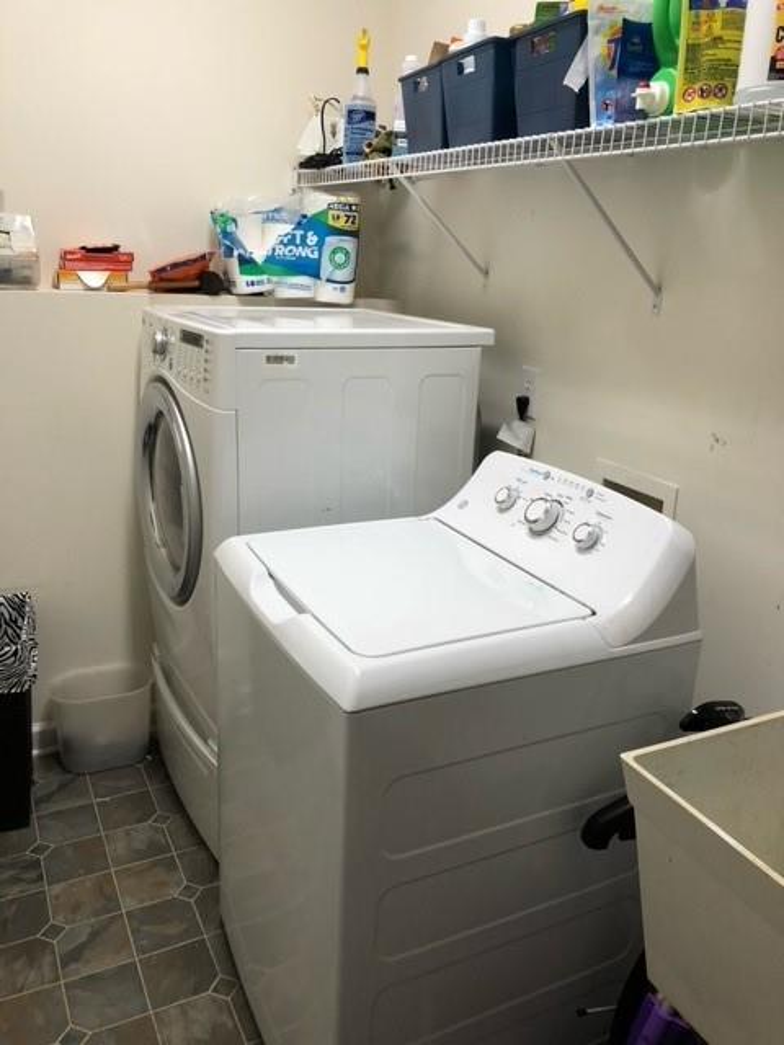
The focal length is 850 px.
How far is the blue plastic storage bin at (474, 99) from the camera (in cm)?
163.1
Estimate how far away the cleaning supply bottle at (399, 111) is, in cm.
201.6
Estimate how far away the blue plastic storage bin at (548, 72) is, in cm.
145.6
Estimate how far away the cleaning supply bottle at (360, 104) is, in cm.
215.8
